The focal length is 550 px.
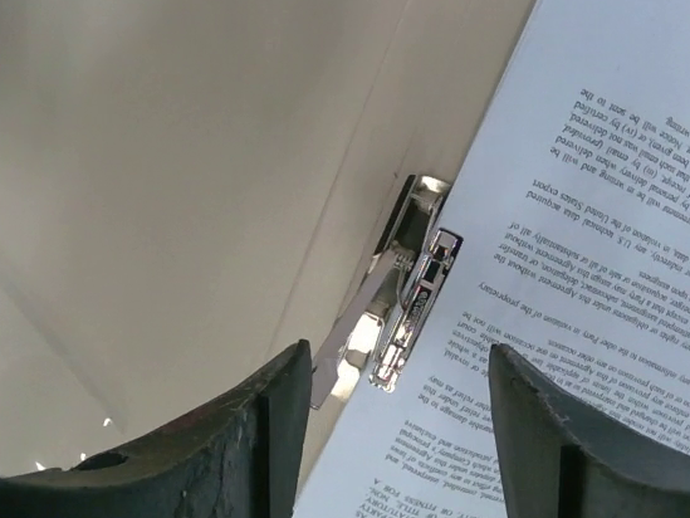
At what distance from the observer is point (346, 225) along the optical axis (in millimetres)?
212

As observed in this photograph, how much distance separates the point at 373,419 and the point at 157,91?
0.504 feet

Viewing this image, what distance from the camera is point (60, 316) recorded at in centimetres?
24.0

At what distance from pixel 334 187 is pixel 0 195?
0.132 metres

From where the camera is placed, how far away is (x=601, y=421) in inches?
3.46

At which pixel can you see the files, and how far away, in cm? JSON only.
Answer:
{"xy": [684, 225], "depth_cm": 19.1}

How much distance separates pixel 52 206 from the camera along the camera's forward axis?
22.9 centimetres

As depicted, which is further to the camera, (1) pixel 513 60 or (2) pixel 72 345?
(2) pixel 72 345

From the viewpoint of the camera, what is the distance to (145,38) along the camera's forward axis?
0.209m

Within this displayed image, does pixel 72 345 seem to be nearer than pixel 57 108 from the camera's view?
No

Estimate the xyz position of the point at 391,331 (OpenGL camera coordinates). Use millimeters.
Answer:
(19, -29, -218)

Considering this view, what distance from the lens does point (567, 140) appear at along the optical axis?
0.191 metres

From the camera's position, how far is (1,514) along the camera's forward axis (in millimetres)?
43

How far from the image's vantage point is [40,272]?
23.6cm

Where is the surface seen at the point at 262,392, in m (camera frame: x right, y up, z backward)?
(-0.015, -0.026, -0.105)

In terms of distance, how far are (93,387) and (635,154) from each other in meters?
0.240

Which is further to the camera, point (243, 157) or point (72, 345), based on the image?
point (72, 345)

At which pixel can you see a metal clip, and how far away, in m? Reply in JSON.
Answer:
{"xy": [410, 288], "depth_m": 0.213}

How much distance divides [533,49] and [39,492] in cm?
19.2
